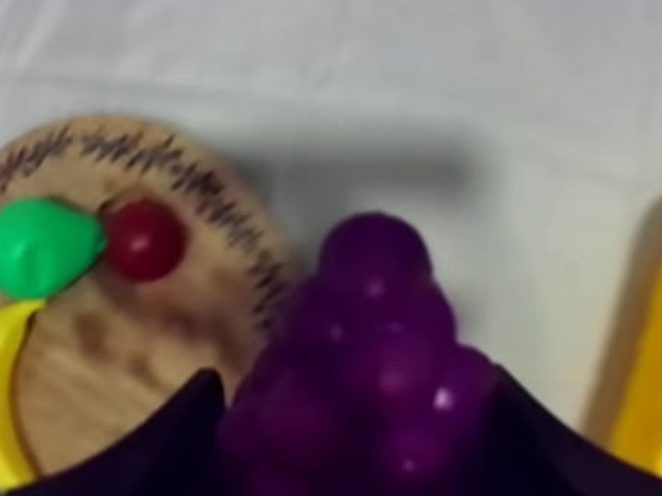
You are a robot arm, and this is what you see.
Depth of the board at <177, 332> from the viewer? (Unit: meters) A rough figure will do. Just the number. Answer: 0.34
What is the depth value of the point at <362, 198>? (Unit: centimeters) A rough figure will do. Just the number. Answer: 34
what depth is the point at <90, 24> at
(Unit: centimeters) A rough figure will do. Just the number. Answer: 36
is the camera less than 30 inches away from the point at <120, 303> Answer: yes
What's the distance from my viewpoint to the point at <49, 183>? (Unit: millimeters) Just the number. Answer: 348
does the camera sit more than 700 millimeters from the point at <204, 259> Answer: no
